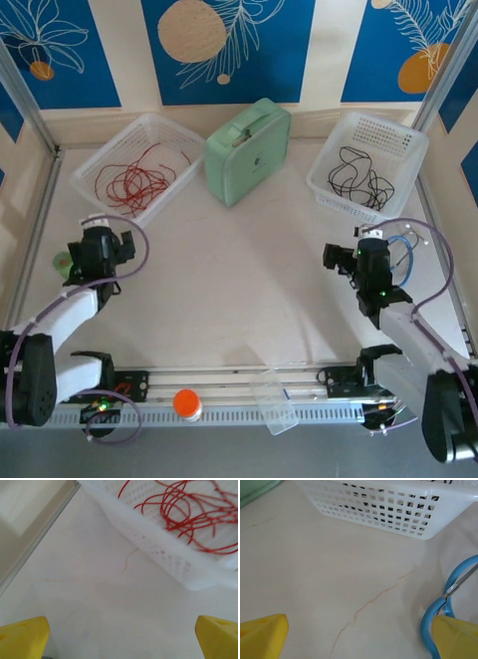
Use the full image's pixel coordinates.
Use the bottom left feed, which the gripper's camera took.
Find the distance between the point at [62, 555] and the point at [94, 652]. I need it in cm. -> About 16.6 centimeters.
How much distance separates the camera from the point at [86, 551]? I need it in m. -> About 0.257 meters.
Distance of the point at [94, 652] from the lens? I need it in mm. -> About 171 millimeters.
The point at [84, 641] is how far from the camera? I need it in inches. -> About 7.0 inches.
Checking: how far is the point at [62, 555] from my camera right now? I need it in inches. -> About 10.2 inches.
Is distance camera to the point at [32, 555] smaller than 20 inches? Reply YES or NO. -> YES.
